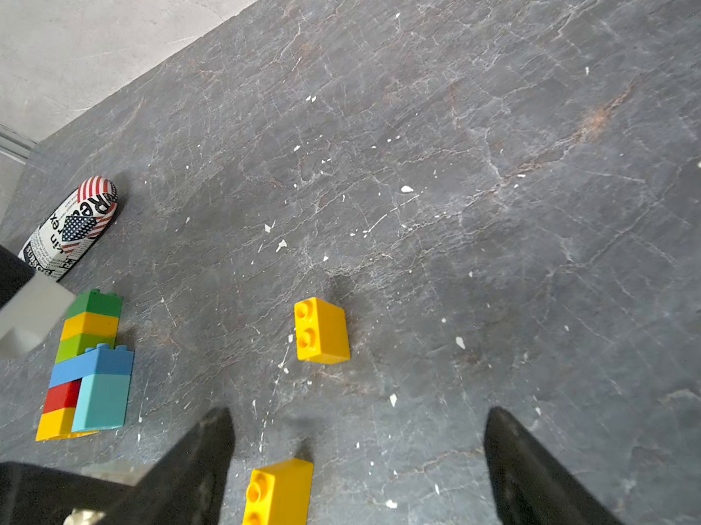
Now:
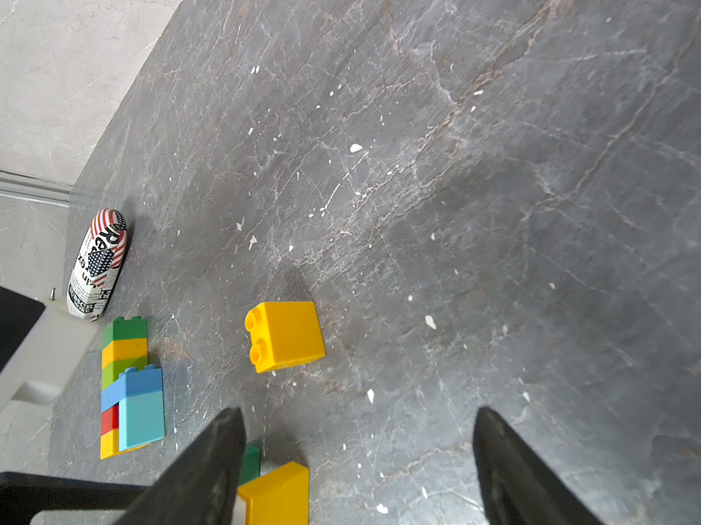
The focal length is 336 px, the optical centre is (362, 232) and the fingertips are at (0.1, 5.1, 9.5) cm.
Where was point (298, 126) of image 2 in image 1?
[351, 157]
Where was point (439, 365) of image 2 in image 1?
[464, 379]
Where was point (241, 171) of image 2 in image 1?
[279, 179]
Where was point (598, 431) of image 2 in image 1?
[593, 441]
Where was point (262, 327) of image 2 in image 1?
[312, 319]
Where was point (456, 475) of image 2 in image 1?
[469, 474]
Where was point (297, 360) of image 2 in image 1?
[332, 357]
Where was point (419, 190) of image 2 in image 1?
[462, 236]
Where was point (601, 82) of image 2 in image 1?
[614, 193]
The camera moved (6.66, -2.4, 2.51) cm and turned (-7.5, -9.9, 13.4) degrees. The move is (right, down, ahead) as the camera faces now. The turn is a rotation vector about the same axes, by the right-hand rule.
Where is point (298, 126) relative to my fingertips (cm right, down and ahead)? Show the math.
Match in image 1: (351, 157)
Lens distortion: small
Corrected for the turn = (351, 157) rotated by (7.5, 9.9, -13.4) degrees = (386, 107)
Parallax in x = 386 − 298 = 88 px
Pixels from centre = 386 − 362 = 24 px
Depth = (focal length × move right − pixels from centre × move ahead) ÷ parallax = (336 × 6.66 − 24 × 2.51) ÷ 88 = (2237.76 − 60.24) ÷ 88 = 2177.52 ÷ 88 = 24.7 cm
Right of the camera ≈ -4.7 cm
Down from the camera ≈ -7.3 cm
From the fingertips = (right, down, depth) − fingertips = (-4.7, -7.3, 24.7) − (0.1, 5.1, 9.5) = (-4.8, -12.4, 15.2) cm
Between the fingers? no
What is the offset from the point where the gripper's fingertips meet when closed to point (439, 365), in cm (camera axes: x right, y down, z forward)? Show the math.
Match in image 1: (464, 379)
Lens distortion: small
Corrected for the turn = (464, 379) rotated by (7.5, 9.9, -13.4) degrees = (553, 304)
Parallax in x = 553 − 439 = 114 px
Pixels from centre = 553 − 362 = 191 px
Depth = (focal length × move right − pixels from centre × move ahead) ÷ parallax = (336 × 6.66 − 191 × 2.51) ÷ 114 = (2237.76 − 479.41) ÷ 114 = 1758.35 ÷ 114 = 15.4 cm
Right of the camera ≈ 3.5 cm
Down from the camera ≈ 5.7 cm
From the fingertips = (right, down, depth) − fingertips = (3.5, 5.7, 15.4) − (0.1, 5.1, 9.5) = (3.4, 0.6, 5.9) cm
Between the fingers? no
